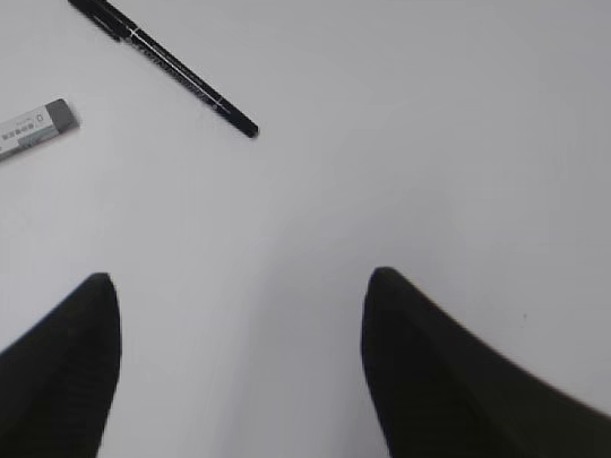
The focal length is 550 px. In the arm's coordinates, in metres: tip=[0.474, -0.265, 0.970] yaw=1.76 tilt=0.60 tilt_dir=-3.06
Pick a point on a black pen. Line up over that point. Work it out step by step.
Black pen: at (104, 15)
Where the gripper would land: (215, 300)
Offset right in the picture ≈ -0.063 m
Offset up in the picture ≈ 0.161 m
Picture right, in the arm's axes = (cos(yaw), sin(yaw)) = (cos(1.76), sin(1.76)) = (-0.188, 0.982)
Picture up, in the arm's axes = (-sin(yaw), cos(yaw)) = (-0.982, -0.188)
Move = offset right × picture right + offset up × picture up = -0.063 × (-0.188, 0.982) + 0.161 × (-0.982, -0.188) = (-0.146, -0.092) m
Goal = tip + move = (0.474, -0.265) + (-0.146, -0.092) = (0.328, -0.357) m
Distance to move = √((-0.146)² + (-0.092)²) = 0.173 m
Lined up already (within 0.02 m)? 0.173 ≥ 0.02, so no
